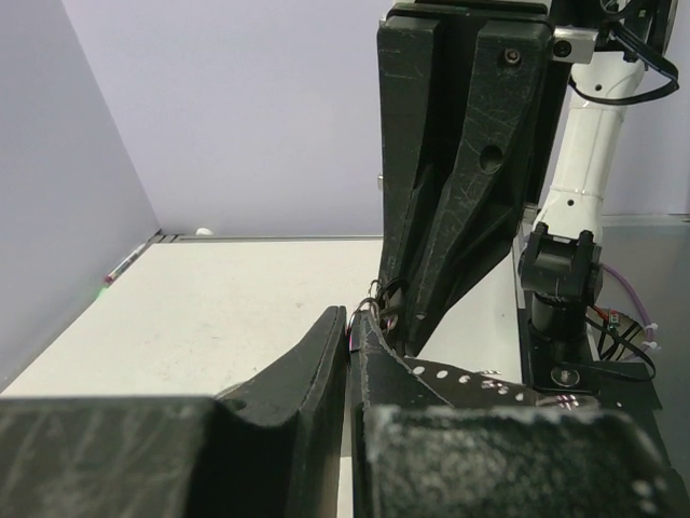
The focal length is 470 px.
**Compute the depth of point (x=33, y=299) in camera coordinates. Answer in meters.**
Approximately 0.770 m.

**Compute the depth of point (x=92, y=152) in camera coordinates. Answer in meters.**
Approximately 0.879 m.

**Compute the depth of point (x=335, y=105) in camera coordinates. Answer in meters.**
Approximately 0.798 m.

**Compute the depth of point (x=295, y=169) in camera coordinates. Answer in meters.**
Approximately 0.888 m.

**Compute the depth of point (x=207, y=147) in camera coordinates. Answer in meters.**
Approximately 0.909 m.

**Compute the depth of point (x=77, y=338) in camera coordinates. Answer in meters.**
Approximately 0.751 m.

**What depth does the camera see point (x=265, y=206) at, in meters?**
Approximately 0.952 m.

